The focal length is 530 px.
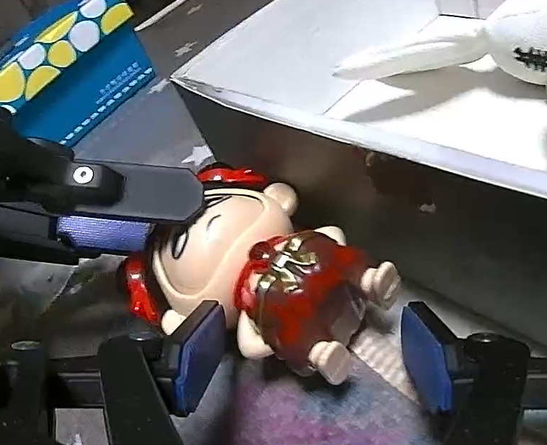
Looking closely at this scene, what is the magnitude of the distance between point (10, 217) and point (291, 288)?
0.140 m

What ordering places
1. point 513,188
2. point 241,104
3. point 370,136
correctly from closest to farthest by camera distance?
1. point 513,188
2. point 370,136
3. point 241,104

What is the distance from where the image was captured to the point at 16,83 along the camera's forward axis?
1.202 ft

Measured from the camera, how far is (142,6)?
3.951m

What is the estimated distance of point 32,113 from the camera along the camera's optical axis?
1.267 ft

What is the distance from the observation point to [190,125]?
35.4cm

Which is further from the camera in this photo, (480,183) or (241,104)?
(241,104)

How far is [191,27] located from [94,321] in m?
0.384

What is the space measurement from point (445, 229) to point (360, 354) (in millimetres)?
61

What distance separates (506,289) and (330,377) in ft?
0.185

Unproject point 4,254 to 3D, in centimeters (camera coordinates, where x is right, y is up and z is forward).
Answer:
(-12.3, -1.6, 22.0)

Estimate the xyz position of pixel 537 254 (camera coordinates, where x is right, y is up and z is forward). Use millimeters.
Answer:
(61, -8, 112)

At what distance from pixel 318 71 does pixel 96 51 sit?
0.746ft

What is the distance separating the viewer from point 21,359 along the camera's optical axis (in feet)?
0.271

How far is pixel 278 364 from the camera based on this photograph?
0.187 metres

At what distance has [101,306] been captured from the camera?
0.253 meters

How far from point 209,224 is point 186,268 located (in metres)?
0.016

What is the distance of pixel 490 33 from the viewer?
0.212m

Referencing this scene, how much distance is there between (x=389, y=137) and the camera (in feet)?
0.434

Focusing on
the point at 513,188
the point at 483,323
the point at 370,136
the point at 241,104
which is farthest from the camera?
the point at 241,104

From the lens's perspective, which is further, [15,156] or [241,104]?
[241,104]

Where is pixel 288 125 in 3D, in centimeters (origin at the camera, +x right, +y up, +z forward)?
(0.5, 2.9, 15.9)
